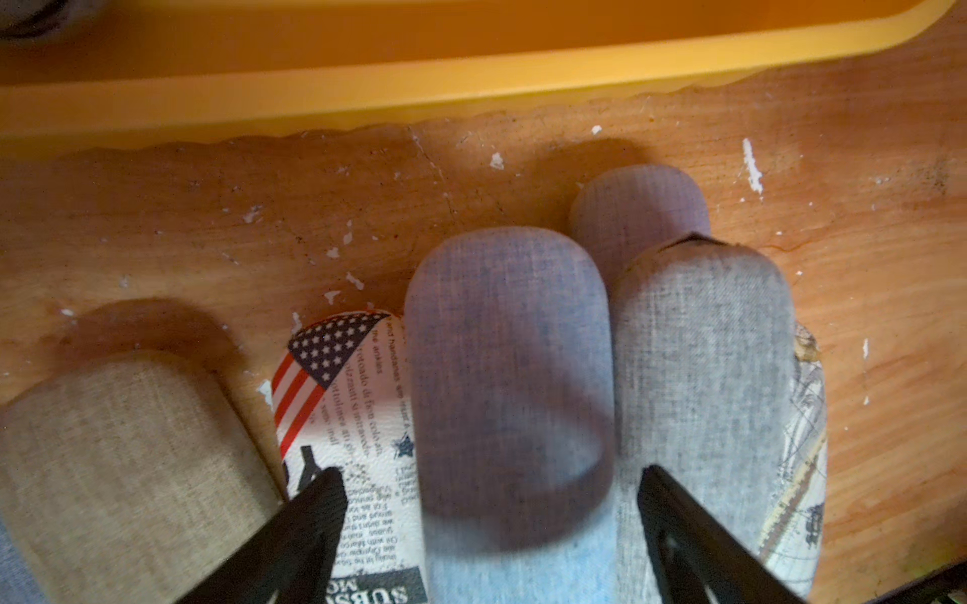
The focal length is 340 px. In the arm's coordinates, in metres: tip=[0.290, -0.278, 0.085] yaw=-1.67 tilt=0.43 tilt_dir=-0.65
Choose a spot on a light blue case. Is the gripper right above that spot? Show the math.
Light blue case: at (511, 391)
Where the gripper would land: (487, 484)
Offset right in the picture: about 0.006 m
Offset up in the picture: about 0.026 m
Picture right, in the arm's axes = (cos(yaw), sin(yaw)) = (cos(-1.67), sin(-1.67)) = (-0.099, -0.995)
Picture up, in the arm's axes = (-sin(yaw), cos(yaw)) = (0.995, -0.099)
Move = offset right * picture right + offset up * picture up = 0.006 * (-0.099, -0.995) + 0.026 * (0.995, -0.099) = (0.025, -0.009) m
Goal = tip + move = (0.290, -0.278) + (0.025, -0.009) = (0.315, -0.287) m
Distance to move = sqrt(0.025^2 + (-0.009)^2) = 0.027 m
Lined up (within 0.02 m)? 0.027 >= 0.02, so no
